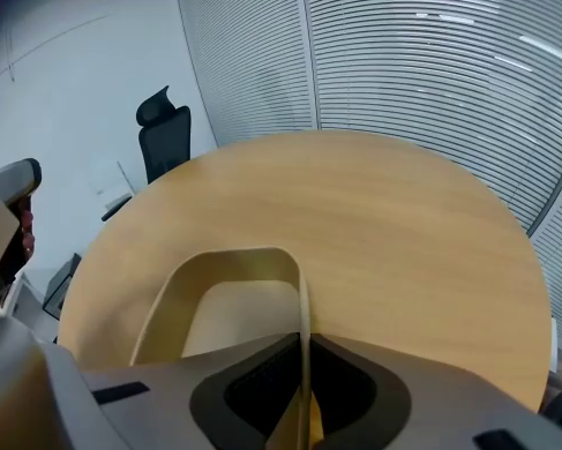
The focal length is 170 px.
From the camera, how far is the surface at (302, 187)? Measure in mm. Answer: About 299 mm from the camera.
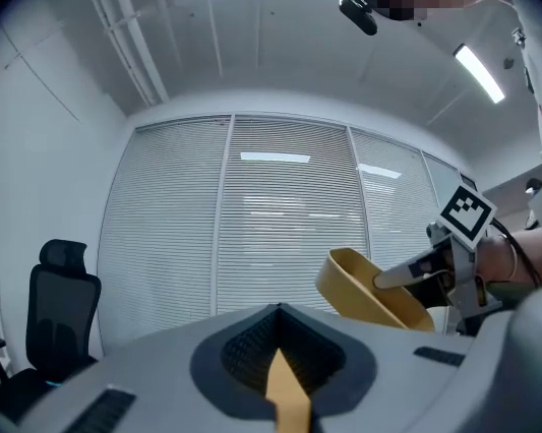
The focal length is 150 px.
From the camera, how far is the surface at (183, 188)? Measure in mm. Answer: About 978 mm from the camera.
